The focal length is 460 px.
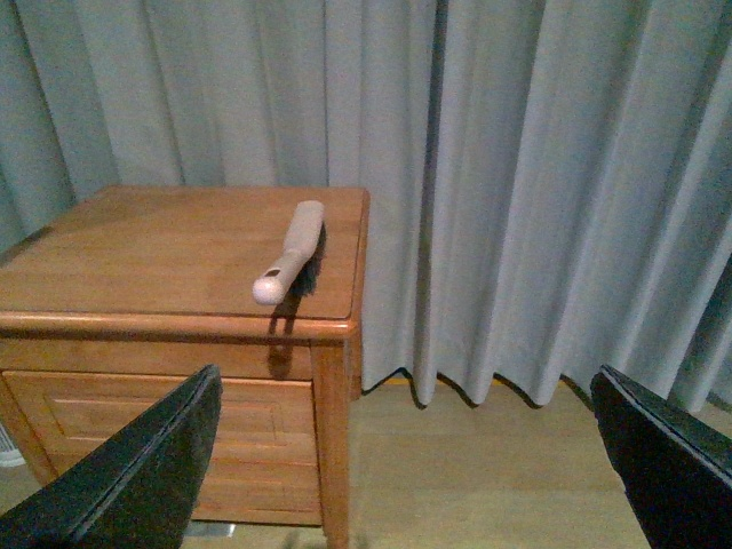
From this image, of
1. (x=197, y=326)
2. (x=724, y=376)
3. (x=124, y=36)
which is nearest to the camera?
(x=197, y=326)

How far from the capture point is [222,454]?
61.8 centimetres

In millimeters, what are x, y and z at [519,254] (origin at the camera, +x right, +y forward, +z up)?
(284, 837, 46)

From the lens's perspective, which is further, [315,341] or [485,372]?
[485,372]

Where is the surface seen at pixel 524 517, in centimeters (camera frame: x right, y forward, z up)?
(28.2, 80.1, -42.3)

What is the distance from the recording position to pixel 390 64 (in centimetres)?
71.8

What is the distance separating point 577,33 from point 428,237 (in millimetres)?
391

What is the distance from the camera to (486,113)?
29.18 inches

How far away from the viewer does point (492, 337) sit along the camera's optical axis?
93.4cm

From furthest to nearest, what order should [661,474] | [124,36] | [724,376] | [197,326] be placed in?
[724,376] → [124,36] → [197,326] → [661,474]

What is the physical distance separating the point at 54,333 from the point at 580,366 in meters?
1.019

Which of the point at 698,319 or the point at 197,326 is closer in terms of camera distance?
the point at 197,326

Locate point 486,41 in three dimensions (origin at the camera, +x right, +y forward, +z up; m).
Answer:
(0.183, 0.684, 0.360)

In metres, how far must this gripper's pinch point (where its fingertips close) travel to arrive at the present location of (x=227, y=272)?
0.495

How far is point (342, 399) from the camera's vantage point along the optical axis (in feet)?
1.754

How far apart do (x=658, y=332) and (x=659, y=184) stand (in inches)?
14.14

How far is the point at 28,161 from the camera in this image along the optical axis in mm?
757

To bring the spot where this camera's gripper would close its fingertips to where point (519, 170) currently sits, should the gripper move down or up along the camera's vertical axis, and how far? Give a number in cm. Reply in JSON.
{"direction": "up", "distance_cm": 20.0}

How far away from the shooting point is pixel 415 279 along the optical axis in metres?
0.948

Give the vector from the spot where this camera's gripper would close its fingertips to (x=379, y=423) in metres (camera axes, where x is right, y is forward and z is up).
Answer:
(0.022, 0.896, -0.294)

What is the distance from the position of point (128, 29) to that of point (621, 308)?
3.301 feet

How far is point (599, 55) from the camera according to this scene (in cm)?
68.6

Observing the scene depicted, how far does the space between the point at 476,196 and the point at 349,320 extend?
44.6cm

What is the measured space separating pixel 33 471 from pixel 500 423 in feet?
2.773

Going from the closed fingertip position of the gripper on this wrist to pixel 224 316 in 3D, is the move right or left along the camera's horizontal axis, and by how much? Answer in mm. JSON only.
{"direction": "left", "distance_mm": 157}

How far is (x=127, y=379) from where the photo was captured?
54.5 centimetres
